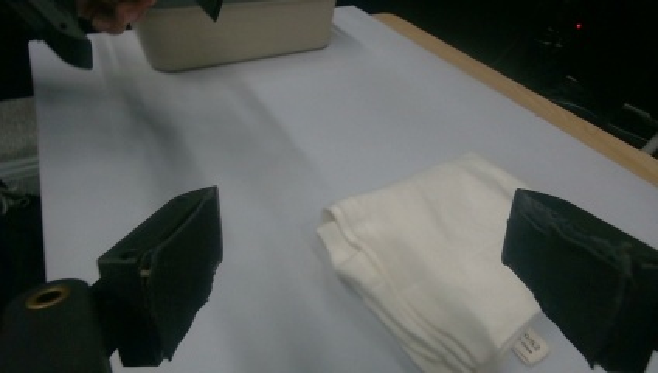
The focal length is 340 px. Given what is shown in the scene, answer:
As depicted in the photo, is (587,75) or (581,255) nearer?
(581,255)

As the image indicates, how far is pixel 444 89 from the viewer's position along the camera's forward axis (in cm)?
43.7

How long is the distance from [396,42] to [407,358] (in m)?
0.471

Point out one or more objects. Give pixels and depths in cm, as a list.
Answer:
- cloth (443, 257): 21.9 cm
- tub (233, 30): 39.8 cm

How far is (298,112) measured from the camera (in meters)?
0.370

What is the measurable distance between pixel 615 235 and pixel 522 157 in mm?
317

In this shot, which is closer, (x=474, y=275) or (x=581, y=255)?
(x=581, y=255)

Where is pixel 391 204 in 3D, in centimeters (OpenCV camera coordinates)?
(4.5, 1.3, 24.1)

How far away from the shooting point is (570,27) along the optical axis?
1517mm

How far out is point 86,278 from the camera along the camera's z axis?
216mm

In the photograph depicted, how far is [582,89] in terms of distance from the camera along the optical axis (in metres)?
1.718

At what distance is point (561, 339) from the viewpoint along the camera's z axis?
21.2 cm

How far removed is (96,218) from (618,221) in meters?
0.428

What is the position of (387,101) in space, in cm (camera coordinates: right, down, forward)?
(7.0, -10.0, 40.2)

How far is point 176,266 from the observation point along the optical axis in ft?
0.224

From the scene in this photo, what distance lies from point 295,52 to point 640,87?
1936mm

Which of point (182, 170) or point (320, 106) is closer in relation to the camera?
point (182, 170)

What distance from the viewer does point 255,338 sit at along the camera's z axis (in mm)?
198
